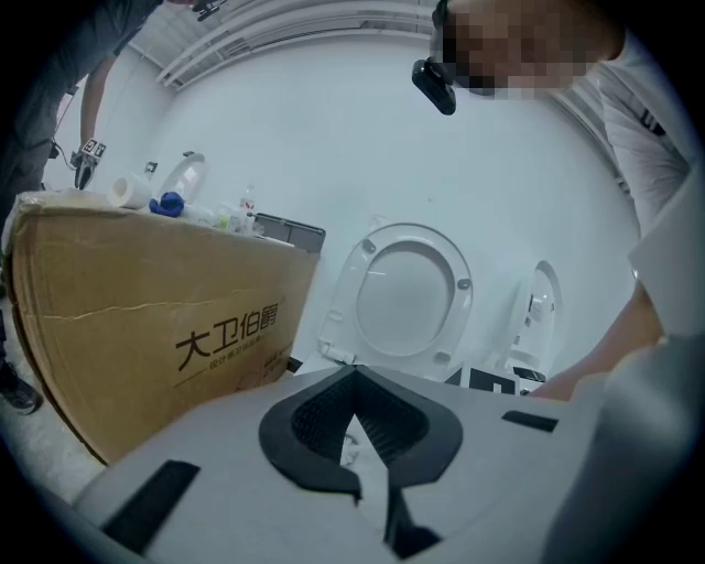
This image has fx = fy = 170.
1. What is the Euclidean distance between the spot at (x=278, y=371) and the spot at (x=296, y=326)?
(A) 25 mm
(B) 113 mm
(C) 240 mm
(D) 53 mm
C
2. What is the Euclidean distance between the spot at (x=469, y=354) and the spot at (x=402, y=320)?
(A) 1118 mm
(B) 590 mm
B
3. What is the Euclidean distance between the spot at (x=220, y=353) and the spot at (x=275, y=357)?
(A) 35 mm
(B) 354 mm
(C) 76 mm
(D) 164 mm
B
4. How far back from the lens is the spot at (x=220, y=353)?
(A) 168 mm
(B) 309 mm
B
5. is the camera less than 420 mm away from the spot at (x=316, y=149)
(A) No
(B) Yes
A
